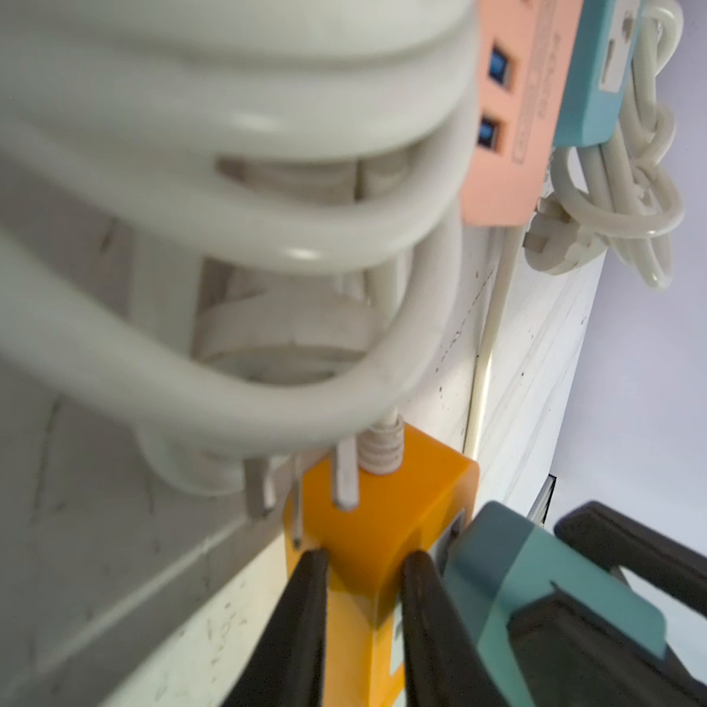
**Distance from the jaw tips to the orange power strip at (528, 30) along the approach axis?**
2.8cm

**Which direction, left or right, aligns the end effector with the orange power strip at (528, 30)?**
right

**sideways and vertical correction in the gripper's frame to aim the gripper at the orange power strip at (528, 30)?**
3.0cm right, 10.4cm up

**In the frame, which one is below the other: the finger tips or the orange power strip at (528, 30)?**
the finger tips

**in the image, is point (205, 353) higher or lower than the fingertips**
higher

